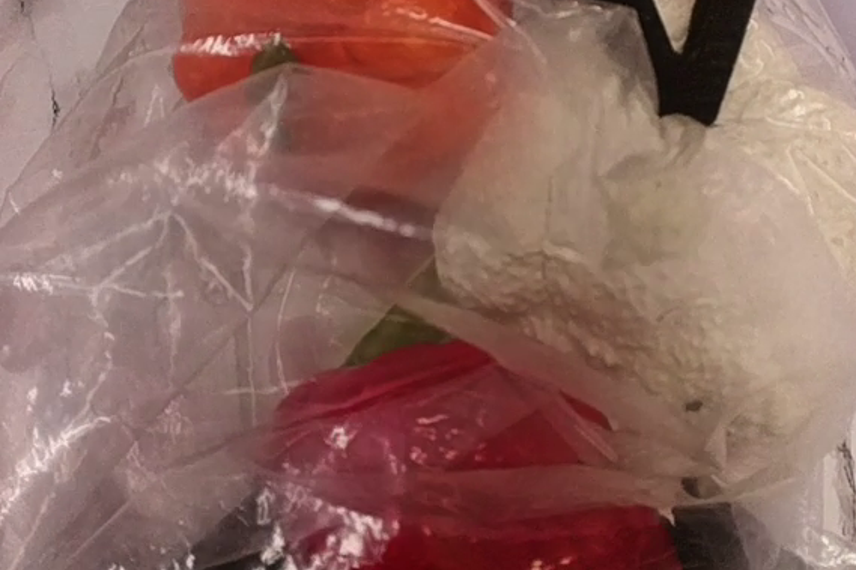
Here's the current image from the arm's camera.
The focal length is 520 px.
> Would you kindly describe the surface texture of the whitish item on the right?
It looks bumpy and grainy in places, with smoother areas elsewhere.
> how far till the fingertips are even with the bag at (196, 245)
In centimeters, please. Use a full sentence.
In the gripper's forward direction, the gap from the tips to the bag at (196, 245) measures 3.6 cm.
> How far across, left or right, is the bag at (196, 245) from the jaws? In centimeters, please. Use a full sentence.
The TCP must translate sideways to align with the bag at (196, 245), by 6.3 cm to the left.
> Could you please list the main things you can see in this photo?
Red pepper, orange pepper, cauliflower-like item, clear plastic, black gripper part
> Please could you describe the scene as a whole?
This is a close view of vegetables in or under crinkled, see-through plastic. A red pepper is near the bottom, an orange one is at the top, and a lumpy, off-white item resembling cauliflower is on the right. A black, pointed piece reaches in from the top edge, and bright reflections shine off the plastic.
